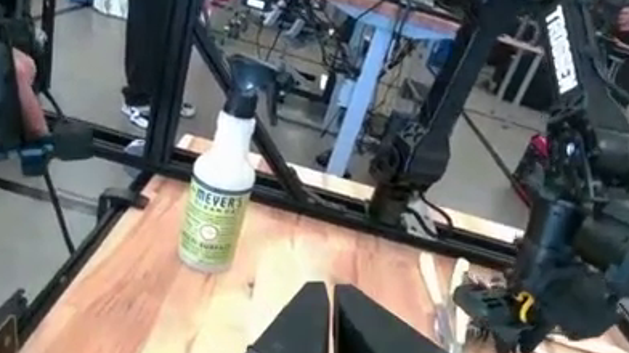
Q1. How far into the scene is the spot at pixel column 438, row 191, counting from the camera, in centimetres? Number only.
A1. 304.5

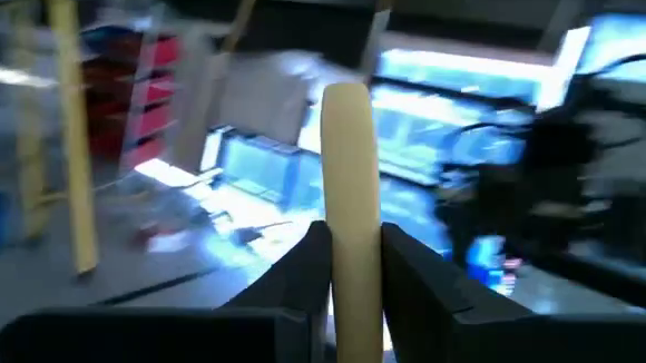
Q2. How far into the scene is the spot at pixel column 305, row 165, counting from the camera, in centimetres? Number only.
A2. 336.0

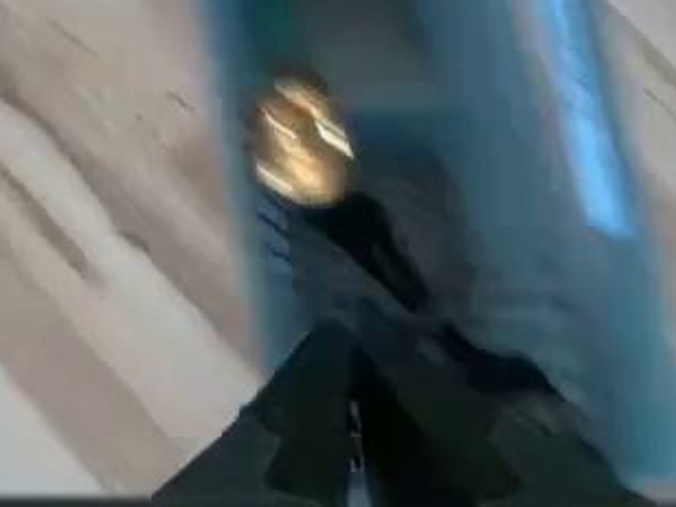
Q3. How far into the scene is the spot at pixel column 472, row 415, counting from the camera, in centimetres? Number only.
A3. 7.5

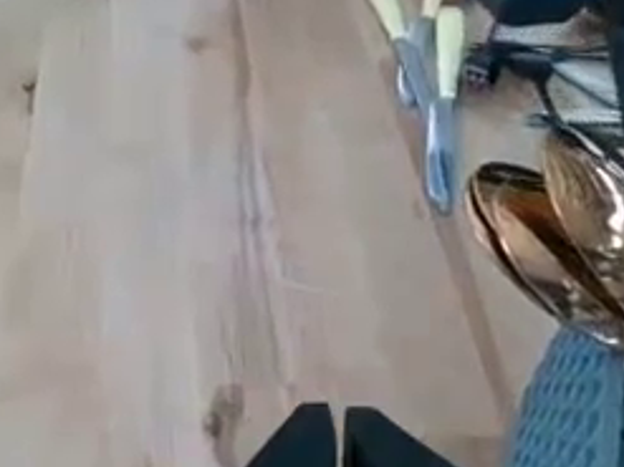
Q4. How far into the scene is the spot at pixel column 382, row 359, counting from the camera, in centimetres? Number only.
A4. 37.5

